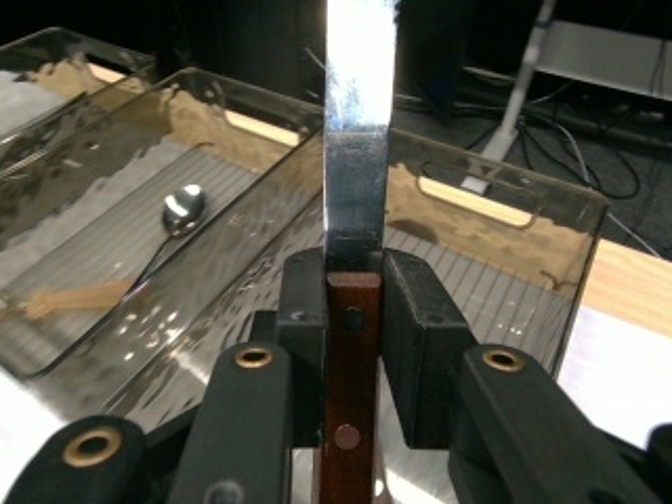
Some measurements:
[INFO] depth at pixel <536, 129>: 1.692 m
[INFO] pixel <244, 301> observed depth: 0.249 m
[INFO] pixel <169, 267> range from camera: 0.238 m
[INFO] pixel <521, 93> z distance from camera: 1.476 m
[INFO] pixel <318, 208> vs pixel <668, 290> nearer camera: pixel <318, 208>
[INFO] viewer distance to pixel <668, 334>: 0.328 m
